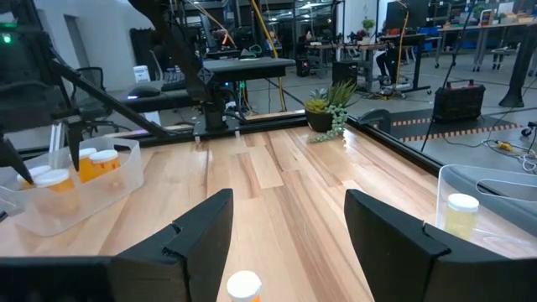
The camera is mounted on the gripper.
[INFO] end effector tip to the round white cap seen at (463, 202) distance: 26.6 cm.
